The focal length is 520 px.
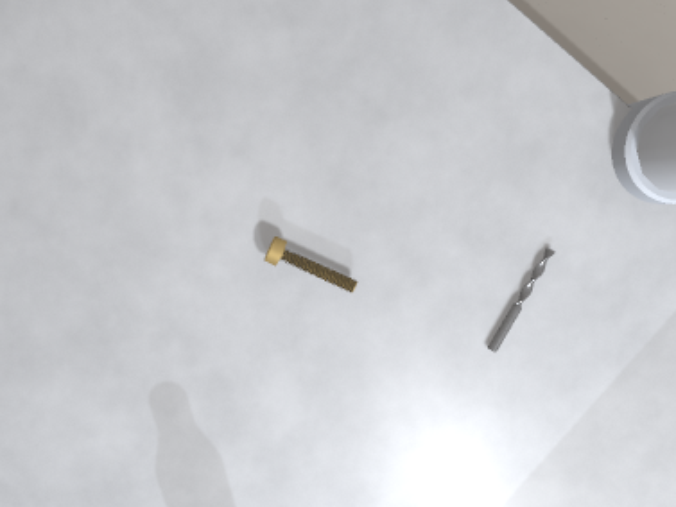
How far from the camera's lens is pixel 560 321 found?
1.567 feet

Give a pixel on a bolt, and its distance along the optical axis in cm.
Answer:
(307,266), 43.1 cm

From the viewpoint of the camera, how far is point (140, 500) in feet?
1.468

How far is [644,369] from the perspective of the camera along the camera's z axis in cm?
49.1

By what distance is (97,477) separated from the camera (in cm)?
44.1

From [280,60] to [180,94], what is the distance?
3.41 inches

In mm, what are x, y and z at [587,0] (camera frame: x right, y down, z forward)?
(338, -349, 780)

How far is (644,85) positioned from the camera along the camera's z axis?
2.817 ft

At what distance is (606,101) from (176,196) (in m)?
0.366

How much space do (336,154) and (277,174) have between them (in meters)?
0.052

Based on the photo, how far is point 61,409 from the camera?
1.417ft

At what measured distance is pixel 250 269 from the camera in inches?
17.36

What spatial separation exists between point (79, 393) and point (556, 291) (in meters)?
0.425

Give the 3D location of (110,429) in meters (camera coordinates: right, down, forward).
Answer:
(-0.203, 0.155, 0.439)

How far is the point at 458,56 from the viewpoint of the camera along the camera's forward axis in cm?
44.6
